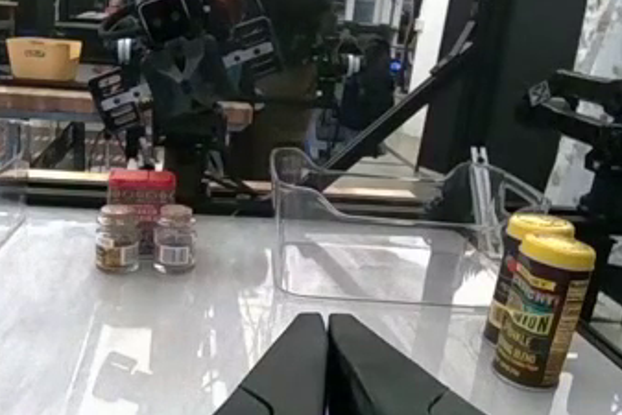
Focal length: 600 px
Give me the depth of the yellow-lidded spice jar at [556, 259]. -> Maybe 417 millimeters.
Before I go further, how long is the yellow-lidded spice jar at [556, 259]? -> Probably 114 millimeters.
